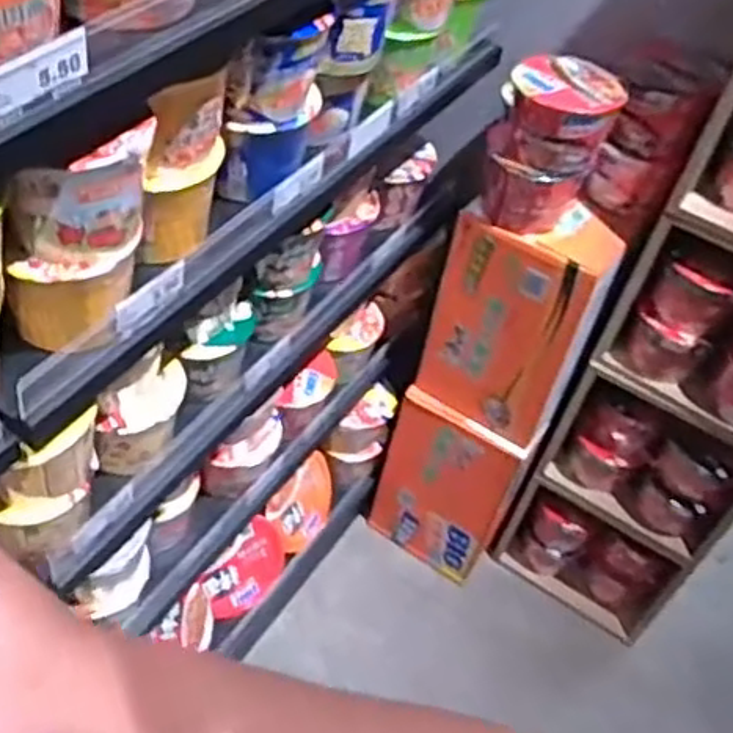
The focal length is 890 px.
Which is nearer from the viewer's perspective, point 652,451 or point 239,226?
point 239,226

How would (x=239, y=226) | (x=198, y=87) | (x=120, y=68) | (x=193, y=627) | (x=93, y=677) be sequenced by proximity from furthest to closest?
(x=193, y=627) → (x=239, y=226) → (x=198, y=87) → (x=120, y=68) → (x=93, y=677)

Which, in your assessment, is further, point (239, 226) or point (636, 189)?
point (636, 189)

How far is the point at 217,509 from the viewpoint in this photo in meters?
1.348

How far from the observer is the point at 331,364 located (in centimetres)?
146.4

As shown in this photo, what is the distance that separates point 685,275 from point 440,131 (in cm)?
61.1

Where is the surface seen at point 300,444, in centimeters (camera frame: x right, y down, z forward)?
(-11.2, 12.6, 146.6)

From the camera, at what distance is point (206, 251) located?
864mm

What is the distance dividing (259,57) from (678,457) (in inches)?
39.27

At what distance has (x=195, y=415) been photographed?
1.088m

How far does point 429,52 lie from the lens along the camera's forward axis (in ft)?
3.601

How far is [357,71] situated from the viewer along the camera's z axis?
95.2 cm

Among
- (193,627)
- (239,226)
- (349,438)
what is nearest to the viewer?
(239,226)

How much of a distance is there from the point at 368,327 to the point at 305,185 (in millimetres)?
584

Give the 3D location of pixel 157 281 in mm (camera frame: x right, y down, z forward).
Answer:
(-198, -81, 820)

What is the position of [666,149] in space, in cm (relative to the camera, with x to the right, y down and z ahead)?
(40.5, -29.8, 124.2)

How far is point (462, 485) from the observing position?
1651mm

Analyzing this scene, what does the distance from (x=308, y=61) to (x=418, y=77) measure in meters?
0.309

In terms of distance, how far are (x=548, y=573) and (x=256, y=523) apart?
25.08 inches

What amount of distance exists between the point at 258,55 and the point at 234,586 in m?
0.999

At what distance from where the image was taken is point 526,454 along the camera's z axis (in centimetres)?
153.4

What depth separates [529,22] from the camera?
55.93 inches

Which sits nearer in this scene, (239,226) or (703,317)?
(239,226)
